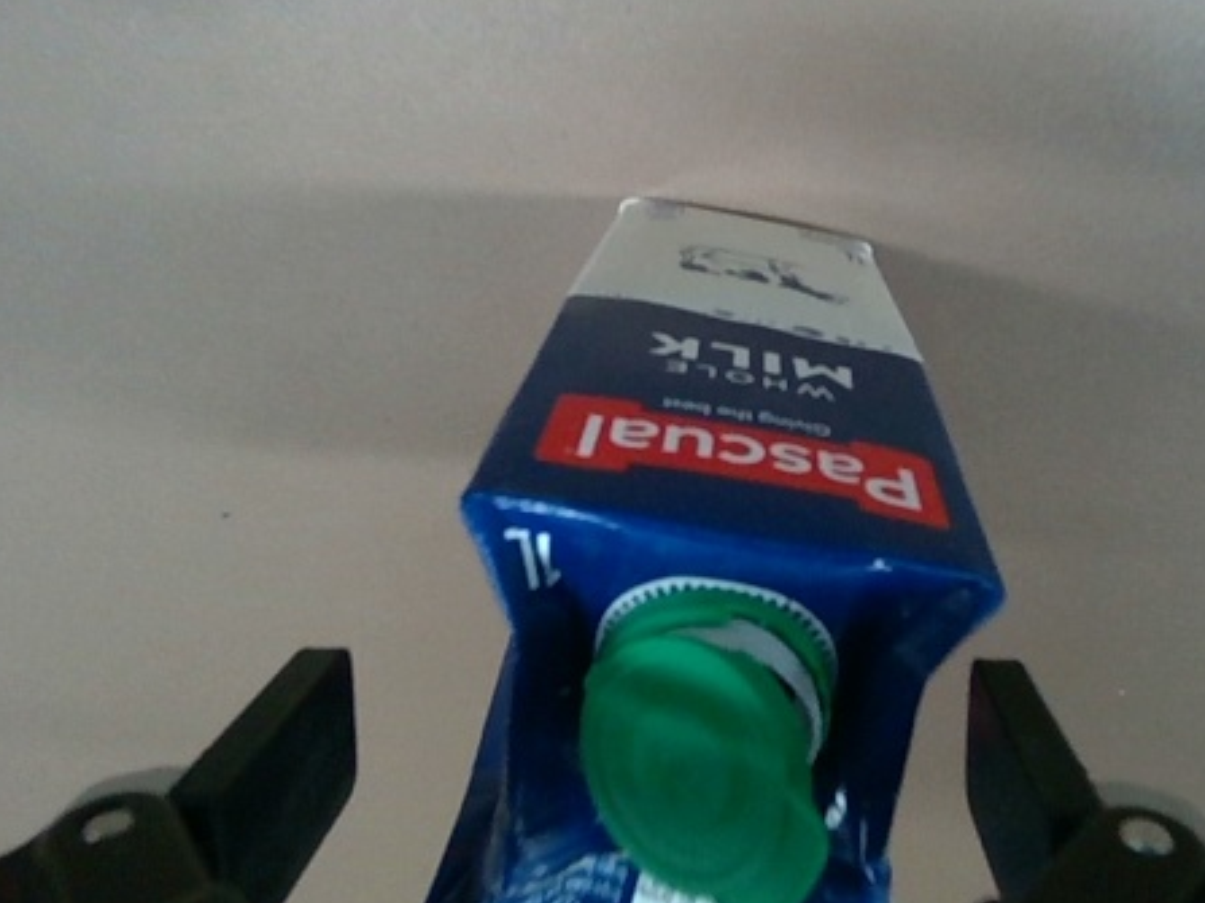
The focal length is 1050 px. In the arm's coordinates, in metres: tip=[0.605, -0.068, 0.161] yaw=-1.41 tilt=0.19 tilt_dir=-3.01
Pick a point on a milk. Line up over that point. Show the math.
Milk: at (737, 470)
Spot straight below the gripper: (662, 713)
Gap right in the picture ≈ 0.013 m
Gap up in the picture ≈ 0.047 m
Picture right, in the arm's axes = (cos(yaw), sin(yaw)) = (cos(-1.41), sin(-1.41)) = (0.160, -0.987)
Picture up, in the arm's axes = (-sin(yaw), cos(yaw)) = (0.987, 0.160)
Move = gap right × picture right + gap up × picture up = 0.013 × (0.160, -0.987) + 0.047 × (0.987, 0.160) = (0.048, -0.005) m
Goal = tip + move = (0.605, -0.068) + (0.048, -0.005) = (0.653, -0.073) m
Length of the move = √(0.048² + (-0.005)²) = 0.048 m
Lined up to begin with (within 0.02 m)? 0.048 ≥ 0.02, so no
